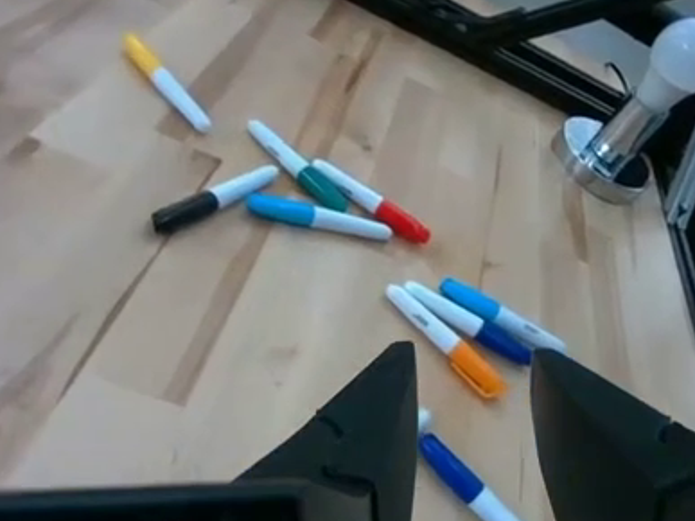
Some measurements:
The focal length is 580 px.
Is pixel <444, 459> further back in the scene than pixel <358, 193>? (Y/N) N
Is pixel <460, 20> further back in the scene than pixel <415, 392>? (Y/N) Y
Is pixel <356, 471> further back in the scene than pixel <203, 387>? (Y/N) N
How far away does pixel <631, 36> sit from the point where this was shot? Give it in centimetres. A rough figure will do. 75 centimetres
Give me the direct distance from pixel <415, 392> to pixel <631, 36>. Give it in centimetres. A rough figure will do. 83 centimetres
